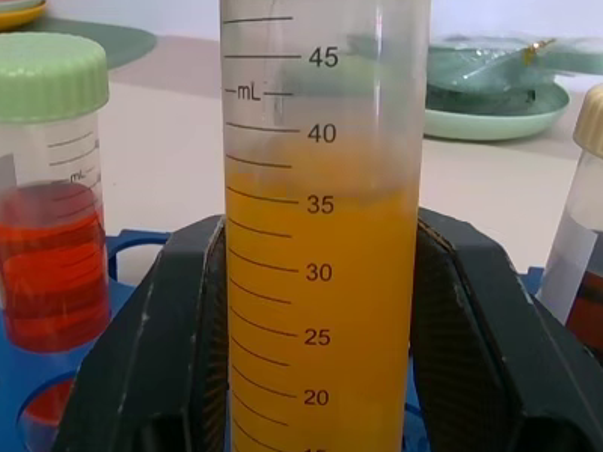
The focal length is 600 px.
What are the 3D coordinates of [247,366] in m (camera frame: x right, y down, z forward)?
(-0.008, 0.020, 0.087)

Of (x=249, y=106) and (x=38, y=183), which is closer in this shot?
(x=249, y=106)

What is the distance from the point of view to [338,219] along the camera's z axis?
2.99 inches

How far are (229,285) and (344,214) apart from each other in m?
0.022

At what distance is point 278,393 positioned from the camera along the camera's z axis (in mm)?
85

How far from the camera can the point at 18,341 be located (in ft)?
0.468

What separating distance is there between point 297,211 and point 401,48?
0.079 feet

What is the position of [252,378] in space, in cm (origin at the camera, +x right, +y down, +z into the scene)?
(-0.7, 2.2, 8.7)

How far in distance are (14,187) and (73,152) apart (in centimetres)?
1.5

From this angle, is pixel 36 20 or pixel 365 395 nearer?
pixel 365 395

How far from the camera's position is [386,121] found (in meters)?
0.075

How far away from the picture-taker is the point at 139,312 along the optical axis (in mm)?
68

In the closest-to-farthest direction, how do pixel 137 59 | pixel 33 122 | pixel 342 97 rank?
pixel 342 97 → pixel 33 122 → pixel 137 59

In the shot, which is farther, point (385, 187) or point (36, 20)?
point (36, 20)

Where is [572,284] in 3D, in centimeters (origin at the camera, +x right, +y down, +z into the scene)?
(6.4, 1.3, 14.5)

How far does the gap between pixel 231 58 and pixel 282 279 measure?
30 mm

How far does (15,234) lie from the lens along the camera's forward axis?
13.0 centimetres

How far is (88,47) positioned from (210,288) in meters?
0.081

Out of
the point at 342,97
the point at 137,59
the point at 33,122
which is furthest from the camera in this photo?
the point at 137,59

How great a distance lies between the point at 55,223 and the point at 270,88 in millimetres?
80

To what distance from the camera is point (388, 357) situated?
8.5cm

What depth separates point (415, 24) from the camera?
7.5 centimetres

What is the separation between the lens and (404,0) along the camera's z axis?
0.237 feet
